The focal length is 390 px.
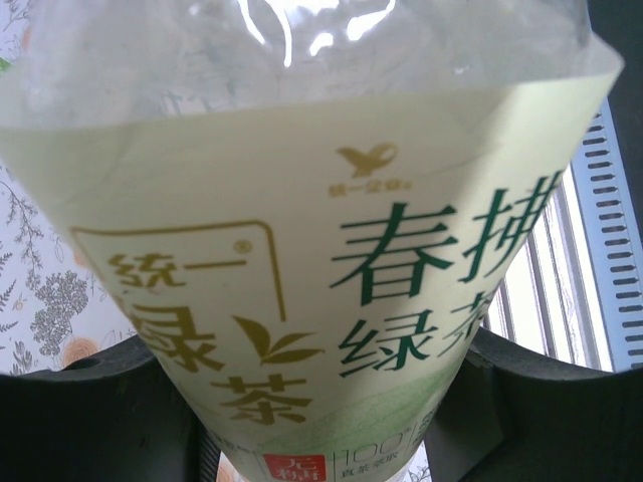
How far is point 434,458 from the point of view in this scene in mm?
105

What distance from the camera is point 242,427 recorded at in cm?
7.5

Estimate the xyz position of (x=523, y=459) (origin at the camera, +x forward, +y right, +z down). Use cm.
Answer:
(6.0, 3.2, 3.4)

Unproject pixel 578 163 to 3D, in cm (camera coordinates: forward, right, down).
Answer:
(33.6, 22.5, -6.8)

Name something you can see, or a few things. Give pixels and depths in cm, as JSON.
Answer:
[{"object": "tall bottle", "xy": [301, 251], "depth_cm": 4.8}]

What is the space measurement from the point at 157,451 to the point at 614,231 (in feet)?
1.240

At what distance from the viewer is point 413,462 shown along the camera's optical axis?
1.076ft

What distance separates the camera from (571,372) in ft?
0.218

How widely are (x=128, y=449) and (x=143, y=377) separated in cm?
1.1

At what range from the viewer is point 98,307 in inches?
15.23

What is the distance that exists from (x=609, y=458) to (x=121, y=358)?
0.076 metres

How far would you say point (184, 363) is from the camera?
0.063 meters

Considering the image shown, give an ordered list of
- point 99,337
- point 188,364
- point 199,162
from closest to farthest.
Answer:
point 199,162 < point 188,364 < point 99,337

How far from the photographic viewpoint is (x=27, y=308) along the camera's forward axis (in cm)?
39.9

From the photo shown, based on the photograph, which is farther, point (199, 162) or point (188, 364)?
point (188, 364)

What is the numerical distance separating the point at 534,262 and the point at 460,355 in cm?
30.2

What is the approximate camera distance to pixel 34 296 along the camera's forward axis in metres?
0.399

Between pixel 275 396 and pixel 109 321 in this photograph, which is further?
pixel 109 321
